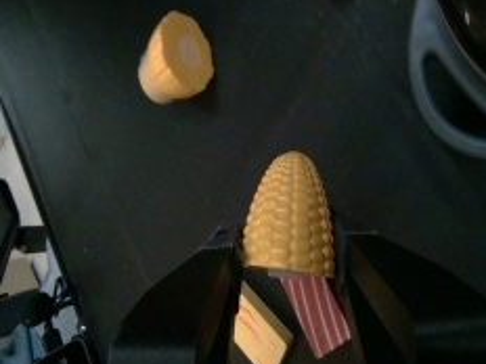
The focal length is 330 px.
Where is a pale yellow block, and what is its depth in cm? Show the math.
Pixel: (260, 335)
Edge pixels: (242, 346), (274, 317)
Span in the image = √((274 − 242)² + (346 − 317)²) = 43 px
Real span ≈ 2.7 cm
Depth = focal length × real span ÷ span in the image = 330 × 2.7 ÷ 43 = 20.7 cm
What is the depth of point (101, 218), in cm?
30.4
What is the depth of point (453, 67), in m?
0.110
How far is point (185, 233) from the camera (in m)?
0.245
